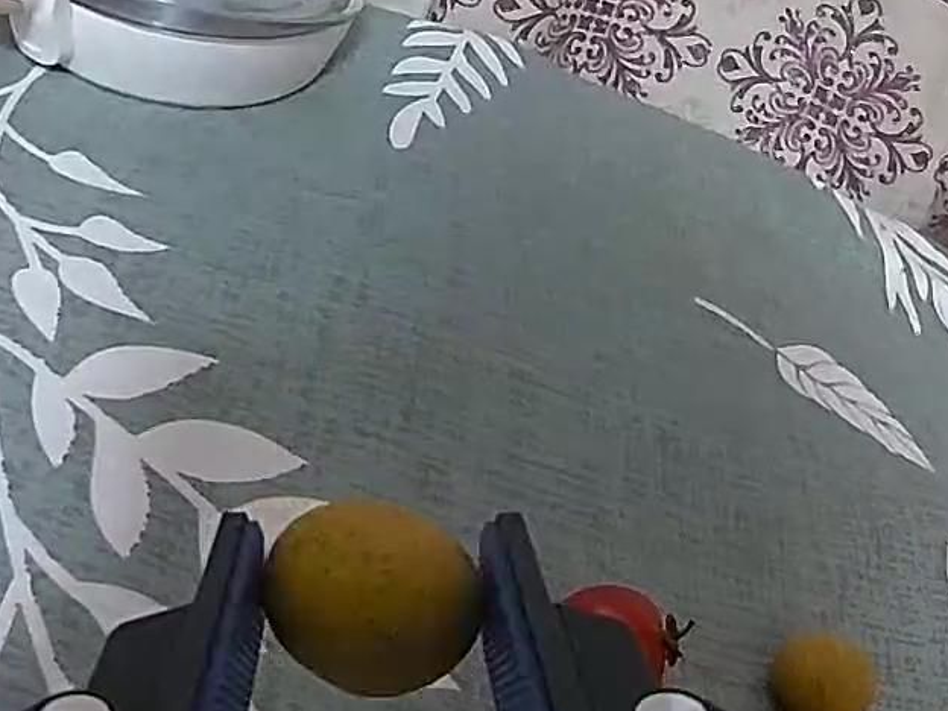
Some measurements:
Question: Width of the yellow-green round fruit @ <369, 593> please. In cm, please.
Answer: 2.8 centimetres

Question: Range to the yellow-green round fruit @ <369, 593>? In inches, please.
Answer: 4.3 inches

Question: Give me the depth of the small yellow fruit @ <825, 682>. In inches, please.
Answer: 7.6 inches

